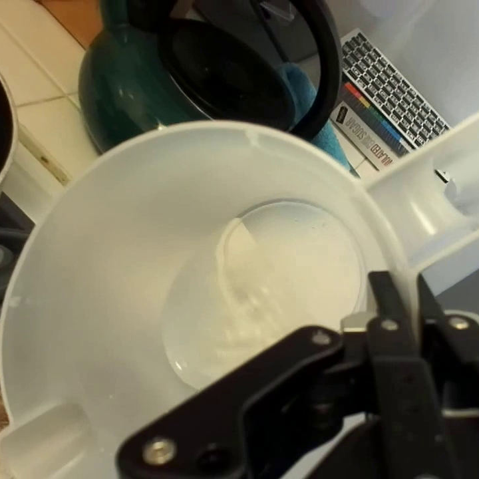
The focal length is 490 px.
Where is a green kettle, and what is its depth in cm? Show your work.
Position in the image: (169, 72)
Edges: (79, 75), (340, 75)
Size in the image = 340 - 79 = 261 px
Physical size ≈ 21.7 cm
Depth = focal length × physical size / size in the image = 490 × 21.7 / 261 = 40.7 cm
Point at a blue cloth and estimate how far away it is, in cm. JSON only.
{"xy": [302, 90], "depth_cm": 52.0}
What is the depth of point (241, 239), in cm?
19.8
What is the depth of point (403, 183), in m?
0.163
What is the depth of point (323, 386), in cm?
11.9
